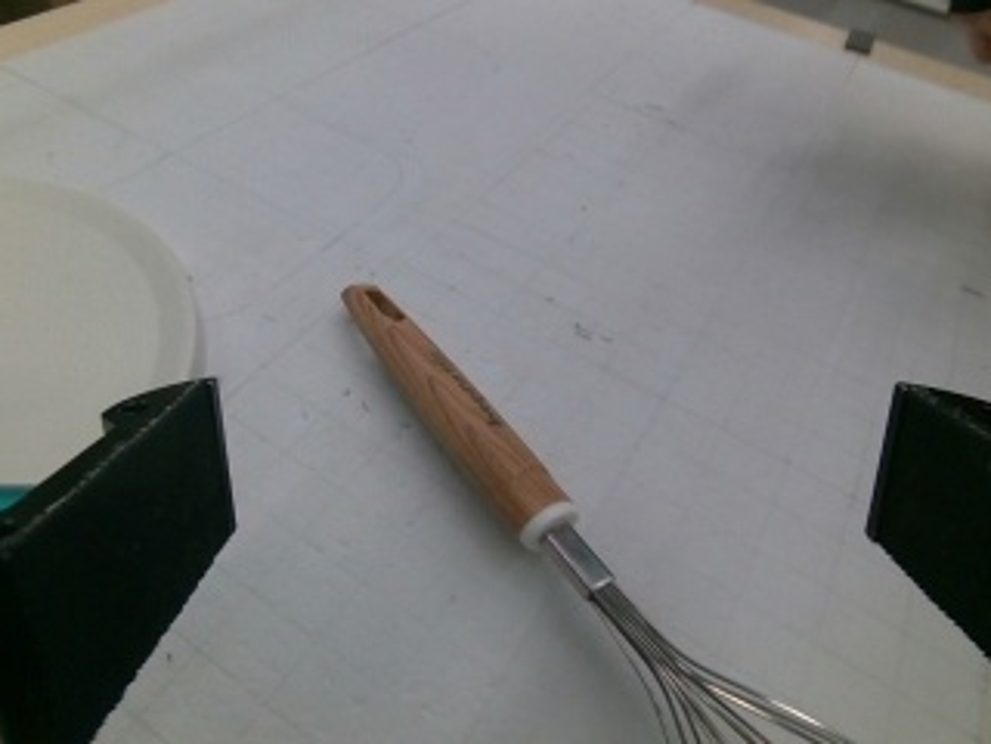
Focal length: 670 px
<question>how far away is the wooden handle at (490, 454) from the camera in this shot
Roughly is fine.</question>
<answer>20 cm</answer>
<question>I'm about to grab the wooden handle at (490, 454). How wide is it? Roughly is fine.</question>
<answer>2 cm</answer>
